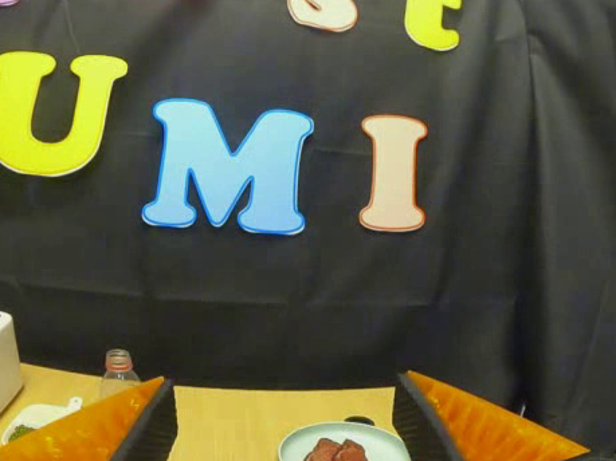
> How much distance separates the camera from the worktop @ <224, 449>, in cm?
57.6
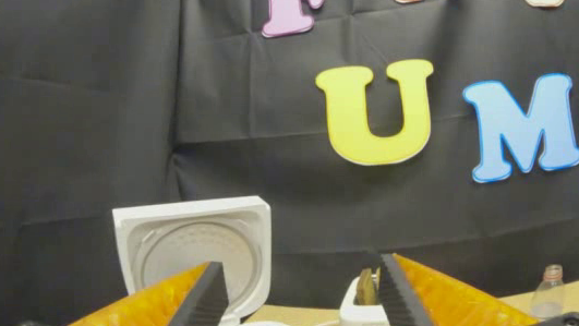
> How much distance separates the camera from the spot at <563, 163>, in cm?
80.3
